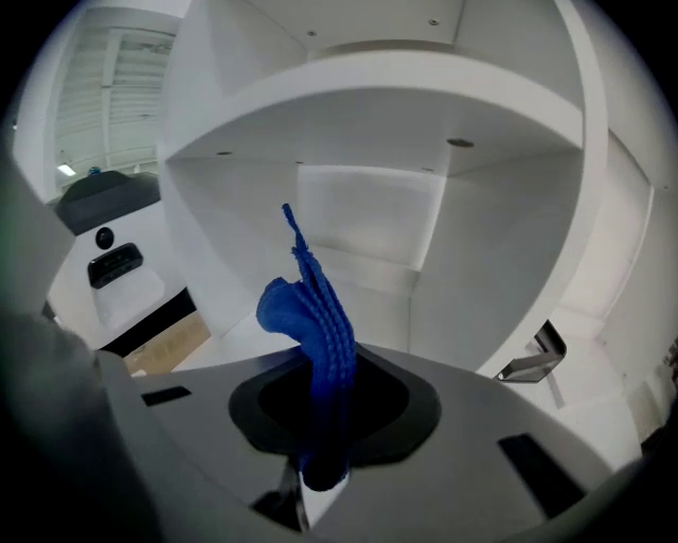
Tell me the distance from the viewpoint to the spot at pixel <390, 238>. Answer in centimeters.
29.6

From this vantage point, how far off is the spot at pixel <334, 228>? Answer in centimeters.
33.1

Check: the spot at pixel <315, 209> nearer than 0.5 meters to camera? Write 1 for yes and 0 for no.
1

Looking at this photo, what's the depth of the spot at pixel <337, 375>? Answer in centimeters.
8.2

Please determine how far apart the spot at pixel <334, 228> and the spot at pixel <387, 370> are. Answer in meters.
0.296

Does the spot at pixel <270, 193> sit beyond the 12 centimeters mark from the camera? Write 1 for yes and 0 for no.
1

